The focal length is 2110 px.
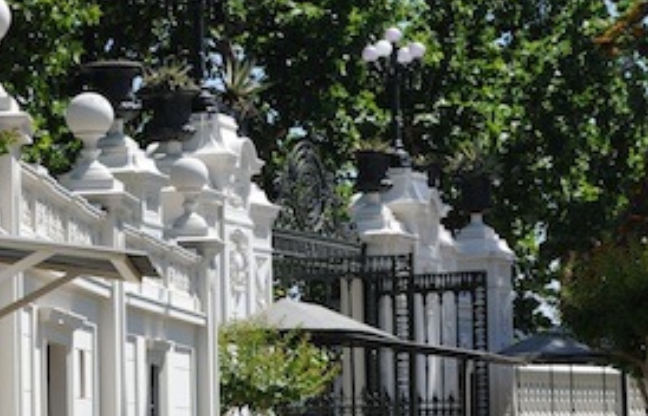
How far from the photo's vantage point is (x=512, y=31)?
4015 centimetres

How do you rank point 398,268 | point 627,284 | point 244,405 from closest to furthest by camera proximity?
point 627,284, point 244,405, point 398,268

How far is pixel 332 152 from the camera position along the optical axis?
36224mm

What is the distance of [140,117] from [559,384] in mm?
7869

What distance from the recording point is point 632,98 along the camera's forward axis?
33593mm

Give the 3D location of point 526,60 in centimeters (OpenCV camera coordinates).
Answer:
(369, -270, 3915)

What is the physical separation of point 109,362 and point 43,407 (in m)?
2.02

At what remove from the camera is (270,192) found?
36.4 meters

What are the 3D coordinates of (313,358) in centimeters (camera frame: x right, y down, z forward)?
(-11, 152, 2134)

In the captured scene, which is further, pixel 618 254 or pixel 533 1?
pixel 533 1

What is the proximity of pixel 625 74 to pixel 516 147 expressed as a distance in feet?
18.0

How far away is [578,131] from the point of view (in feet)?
129

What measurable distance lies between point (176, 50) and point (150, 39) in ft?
1.62

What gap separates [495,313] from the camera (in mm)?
31113

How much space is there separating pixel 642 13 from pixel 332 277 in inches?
234

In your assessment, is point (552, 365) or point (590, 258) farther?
point (552, 365)

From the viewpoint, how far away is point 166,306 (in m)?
17.3

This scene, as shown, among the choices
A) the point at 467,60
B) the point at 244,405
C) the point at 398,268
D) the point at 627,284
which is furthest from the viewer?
the point at 467,60

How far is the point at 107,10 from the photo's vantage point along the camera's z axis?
3408cm

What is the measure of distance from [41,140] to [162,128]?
624 cm

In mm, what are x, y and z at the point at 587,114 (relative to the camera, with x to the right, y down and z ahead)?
(4859, -1722, 39549)

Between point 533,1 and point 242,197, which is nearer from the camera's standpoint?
point 242,197

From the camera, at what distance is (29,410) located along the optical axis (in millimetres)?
12415
